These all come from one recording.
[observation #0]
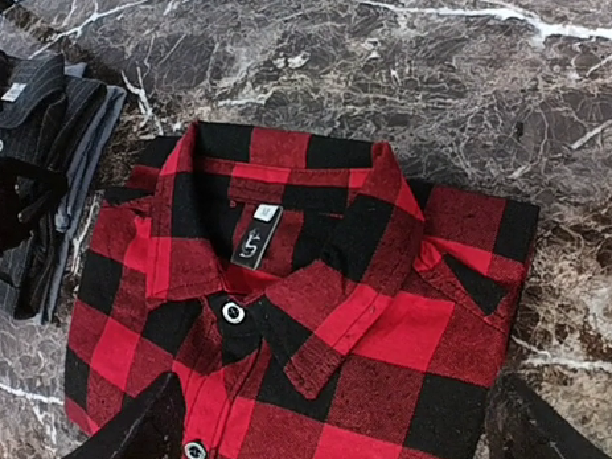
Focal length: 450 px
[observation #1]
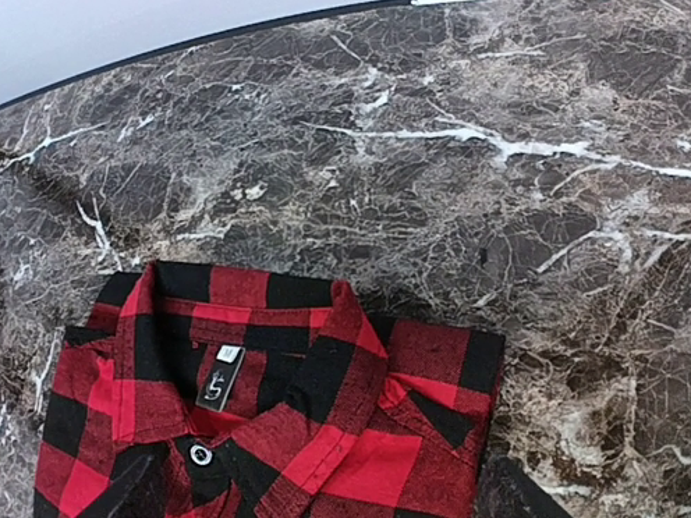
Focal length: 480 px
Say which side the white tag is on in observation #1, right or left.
Left

